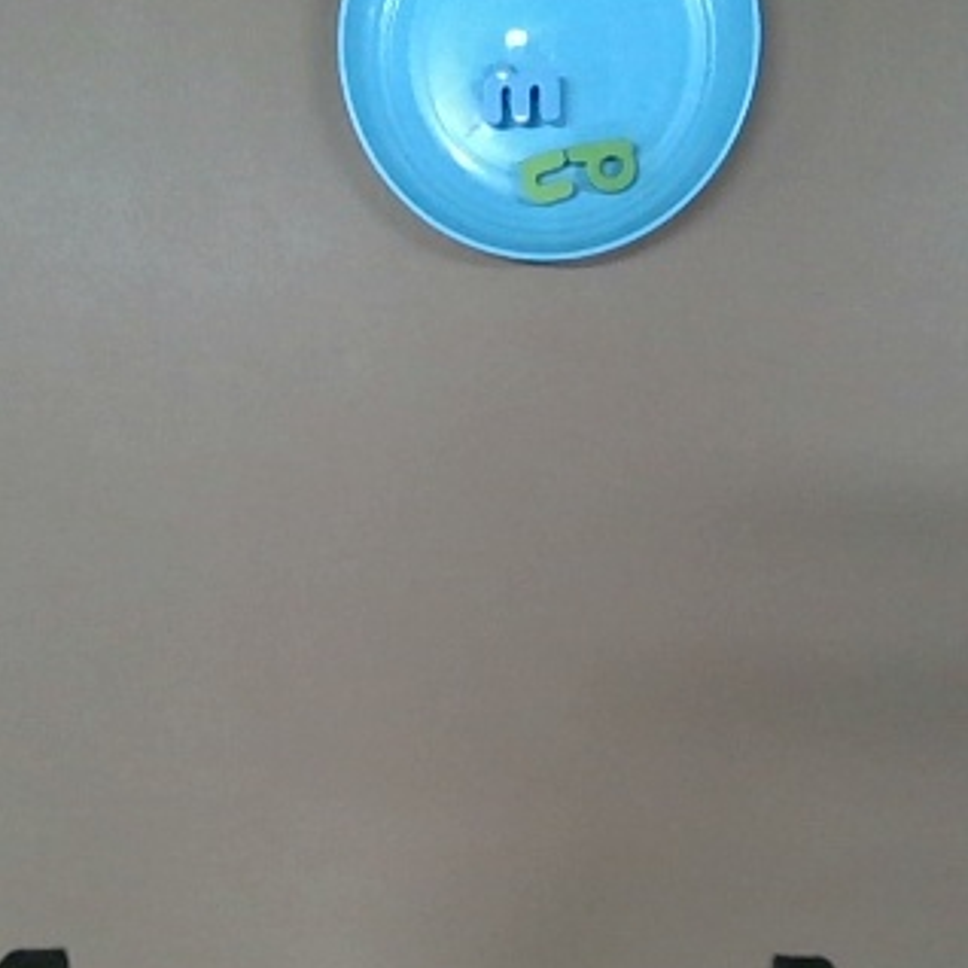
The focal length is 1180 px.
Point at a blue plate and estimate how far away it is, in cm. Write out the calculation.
Location: (549, 53)
Edge pixels: (339, 47), (759, 47)
Span in the image = 759 − 339 = 420 px
Real span ≈ 20.0 cm
Distance from the camera = focal length × real span / span in the image = 1180 × 20.0 / 420 = 56.2 cm
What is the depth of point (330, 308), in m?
0.61
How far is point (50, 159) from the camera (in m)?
0.60
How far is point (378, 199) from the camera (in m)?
0.59
